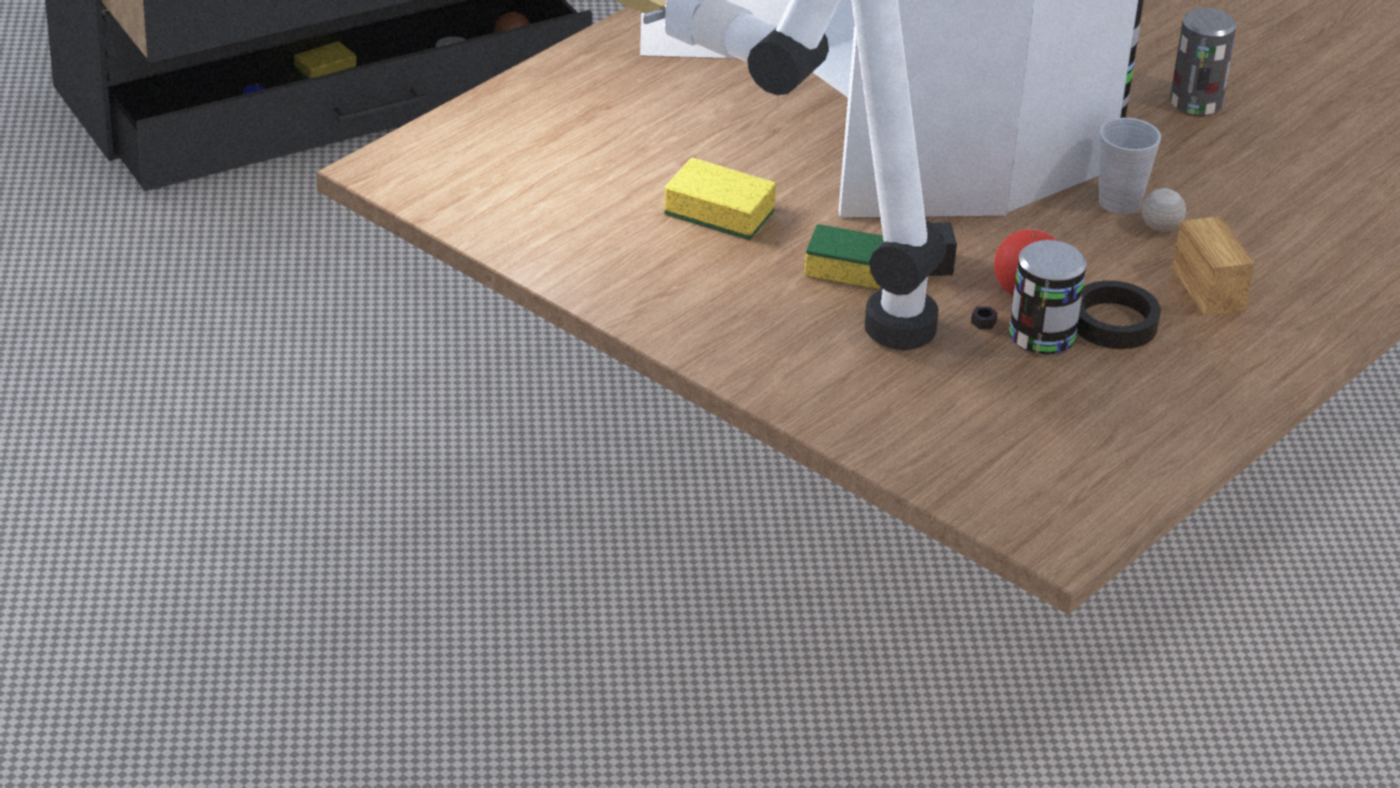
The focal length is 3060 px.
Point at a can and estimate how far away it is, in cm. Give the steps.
Position in the image: (1047, 297)
Endpoints: (1039, 354), (1055, 241)
Span in pixels = sqrt((1055 - 1039)^2 + (354 - 241)^2) = 114 px
Physical span ≈ 12.6 cm
Distance = focal length * physical span / span in pixels = 3060 * 12.6 / 114 = 338.2 cm
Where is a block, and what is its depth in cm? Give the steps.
Position in the image: (1213, 265)
Endpoints: (1182, 221), (1243, 310)
Span in pixels = sqrt((1243 - 1182)^2 + (310 - 221)^2) = 108 px
Physical span ≈ 12.3 cm
Distance = focal length * physical span / span in pixels = 3060 * 12.3 / 108 = 348.5 cm
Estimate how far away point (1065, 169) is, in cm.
364.8
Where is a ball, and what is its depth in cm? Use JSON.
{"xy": [1163, 210], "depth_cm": 356.9}
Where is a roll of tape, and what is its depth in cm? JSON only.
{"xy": [1114, 332], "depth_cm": 340.0}
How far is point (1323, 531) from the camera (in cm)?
465.9
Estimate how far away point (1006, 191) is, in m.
3.590
